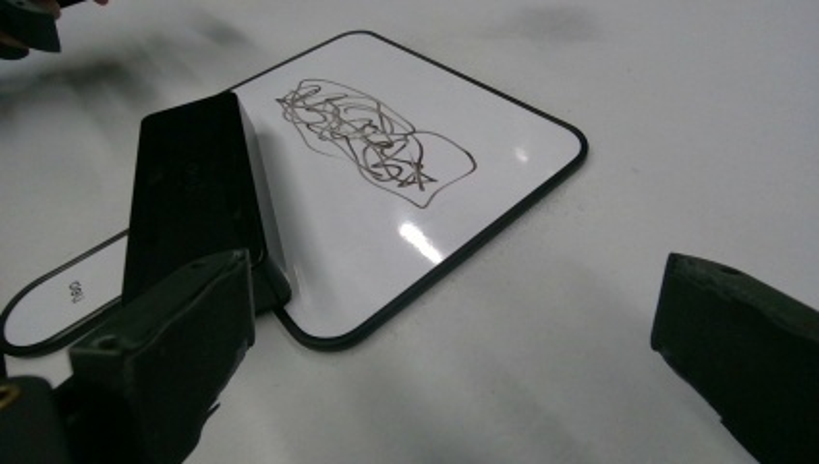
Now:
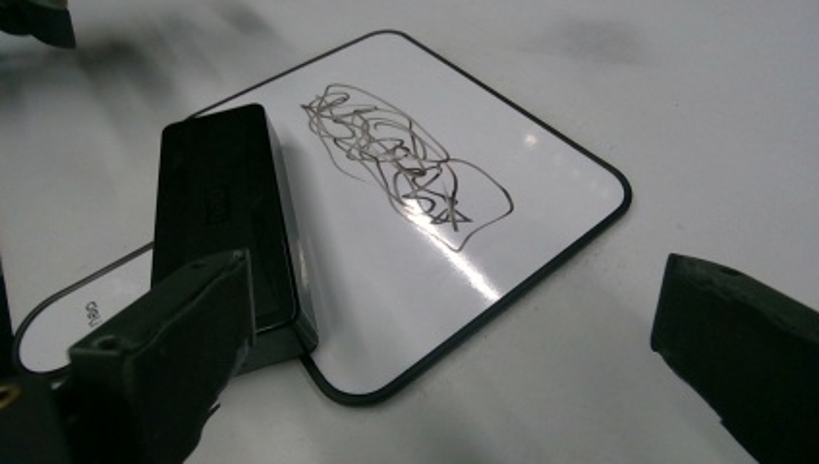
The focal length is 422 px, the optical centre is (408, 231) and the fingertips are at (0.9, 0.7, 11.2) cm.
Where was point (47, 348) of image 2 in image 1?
[30, 326]
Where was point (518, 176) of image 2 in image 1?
[481, 140]
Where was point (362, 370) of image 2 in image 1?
[333, 316]
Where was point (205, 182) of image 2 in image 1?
[179, 158]
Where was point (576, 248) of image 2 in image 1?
[537, 196]
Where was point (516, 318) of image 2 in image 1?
[482, 261]
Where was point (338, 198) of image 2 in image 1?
[311, 172]
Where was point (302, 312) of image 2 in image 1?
[275, 270]
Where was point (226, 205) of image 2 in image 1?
[199, 175]
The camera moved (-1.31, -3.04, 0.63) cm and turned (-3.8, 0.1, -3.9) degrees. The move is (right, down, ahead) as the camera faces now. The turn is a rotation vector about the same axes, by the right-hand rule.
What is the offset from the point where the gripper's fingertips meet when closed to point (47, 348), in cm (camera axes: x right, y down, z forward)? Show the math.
Match in image 1: (30, 326)
Lens distortion: small
Corrected for the turn = (30, 326) rotated by (3.8, -0.1, 3.9) degrees = (28, 272)
Shift in y = 272 - 348 = -76 px
Pixels from centre = 272 - 231 = 41 px
Depth = (focal length * move down - pixels from centre * move ahead) / shift = (422 * (-3.04) - 41 * 0.63) / (-76) = (-1282.88 - 25.83) / (-76) = -1308.71 / (-76) = 17.2 cm
Right of the camera ~ -14.9 cm
Down from the camera ~ 4.8 cm
From the fingertips = (right, down, depth) - fingertips = (-14.9, 4.8, 17.2) - (0.9, 0.7, 11.2) = (-15.8, 4.1, 6.0) cm
Between the fingers? no
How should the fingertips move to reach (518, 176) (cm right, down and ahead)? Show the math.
Match in image 1: (481, 140)
Lens distortion: small
Corrected for the turn = (481, 140) rotated by (3.8, -0.1, 3.9) degrees = (489, 116)
Shift in y = 116 - 176 = -60 px
Pixels from centre = 116 - 231 = -115 px
Depth = (focal length * move down - pixels from centre * move ahead) / shift = (422 * (-3.04) - (-115) * 0.63) / (-60) = (-1282.88 - (-72.45)) / (-60) = -1210.43 / (-60) = 20.2 cm
Right of the camera = (x - centre x) * depth / focal length = (518 - 408) * 20.2 / 422 = 5.3 cm
Down from the camera = (y - centre y) * depth / focal length = (176 - 231) * 20.2 / 422 = -2.6 cm
From the fingertips = (right, down, depth) - fingertips = (5.3, -2.6, 20.2) - (0.9, 0.7, 11.2) = (4.4, -3.3, 9.0) cm
Between the fingers? no
